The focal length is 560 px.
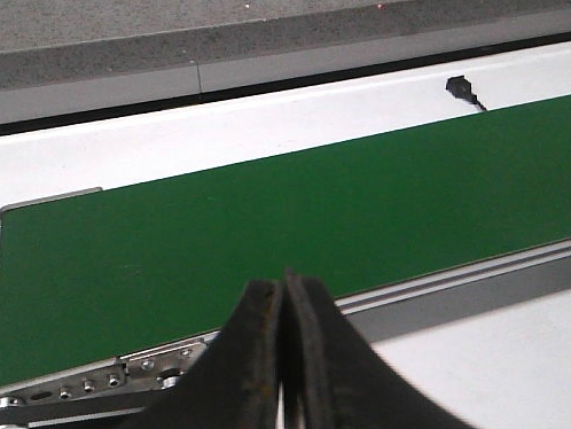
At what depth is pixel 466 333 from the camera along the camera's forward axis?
0.446 meters

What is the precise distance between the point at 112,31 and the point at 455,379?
17.65 inches

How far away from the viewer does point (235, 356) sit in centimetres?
8.2

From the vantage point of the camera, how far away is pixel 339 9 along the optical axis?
0.599 metres

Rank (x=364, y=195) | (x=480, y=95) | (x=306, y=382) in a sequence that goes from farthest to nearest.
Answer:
1. (x=480, y=95)
2. (x=364, y=195)
3. (x=306, y=382)

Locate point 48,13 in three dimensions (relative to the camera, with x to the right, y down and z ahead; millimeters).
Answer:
(-249, -212, 588)

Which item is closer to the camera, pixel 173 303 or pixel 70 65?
pixel 173 303

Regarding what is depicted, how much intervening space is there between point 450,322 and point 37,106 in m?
0.458

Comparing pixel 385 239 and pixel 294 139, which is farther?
pixel 294 139

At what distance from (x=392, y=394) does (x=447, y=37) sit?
0.661 metres

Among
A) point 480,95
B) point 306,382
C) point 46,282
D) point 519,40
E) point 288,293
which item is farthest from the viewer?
point 519,40

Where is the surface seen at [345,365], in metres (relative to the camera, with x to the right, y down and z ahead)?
(0.008, 0.021, 0.081)

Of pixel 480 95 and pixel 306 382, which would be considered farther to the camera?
pixel 480 95

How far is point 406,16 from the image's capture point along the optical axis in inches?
24.41

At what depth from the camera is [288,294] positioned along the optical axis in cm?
10.8

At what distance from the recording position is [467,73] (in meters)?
0.672

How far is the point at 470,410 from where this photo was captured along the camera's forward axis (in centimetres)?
40.8

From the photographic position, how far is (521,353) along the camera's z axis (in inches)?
17.16

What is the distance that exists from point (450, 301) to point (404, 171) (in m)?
0.110

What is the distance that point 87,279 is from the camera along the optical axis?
392 millimetres

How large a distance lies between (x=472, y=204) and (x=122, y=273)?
26.7cm

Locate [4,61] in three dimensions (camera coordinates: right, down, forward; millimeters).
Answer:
(-271, -147, 540)

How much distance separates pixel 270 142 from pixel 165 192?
0.576 ft
